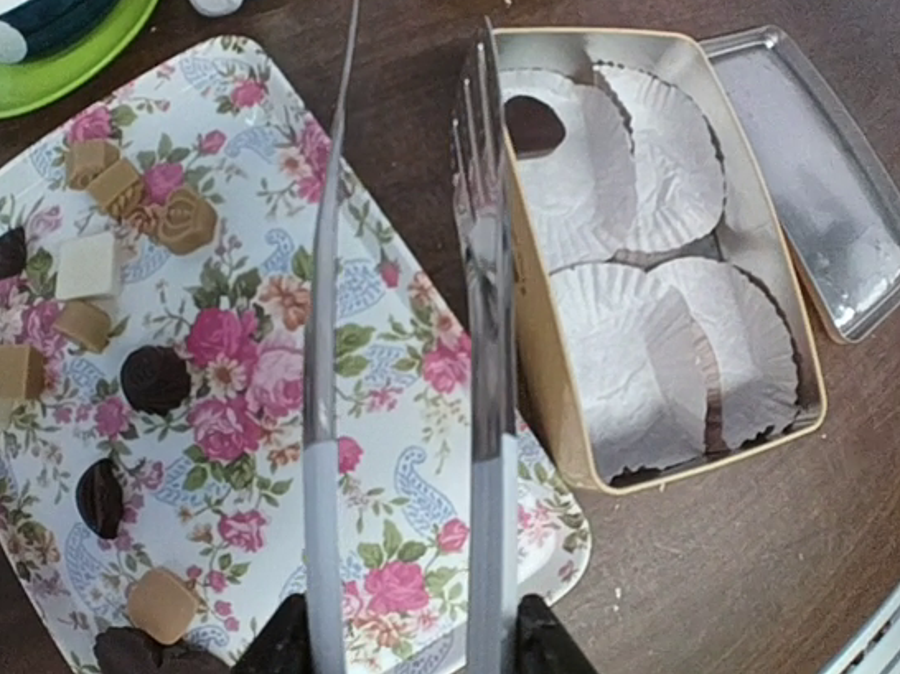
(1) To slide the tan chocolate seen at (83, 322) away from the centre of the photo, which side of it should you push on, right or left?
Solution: right
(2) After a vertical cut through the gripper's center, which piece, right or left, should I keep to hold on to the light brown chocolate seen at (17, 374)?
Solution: left
